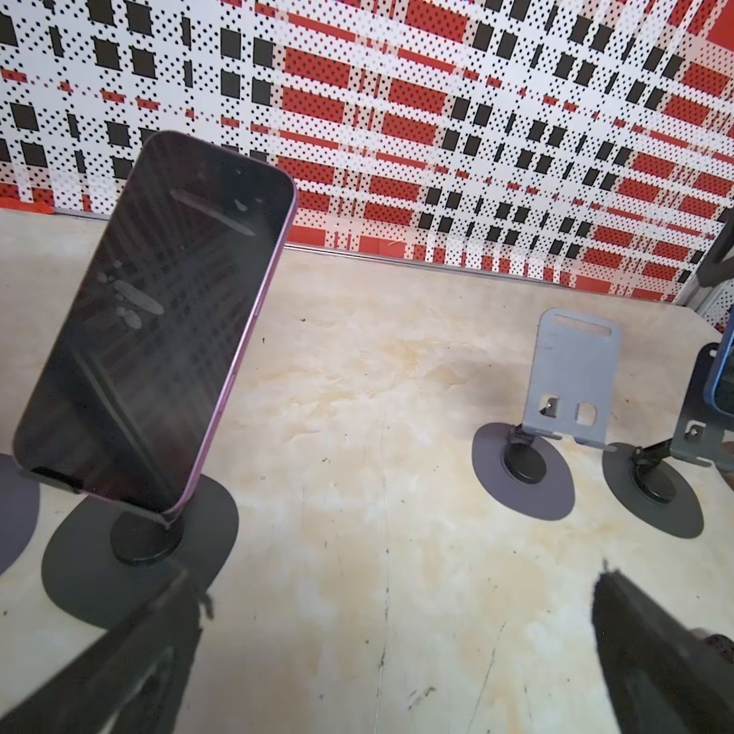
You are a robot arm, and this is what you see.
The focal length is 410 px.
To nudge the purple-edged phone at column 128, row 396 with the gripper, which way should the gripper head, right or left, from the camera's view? left
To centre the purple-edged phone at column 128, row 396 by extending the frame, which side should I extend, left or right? left
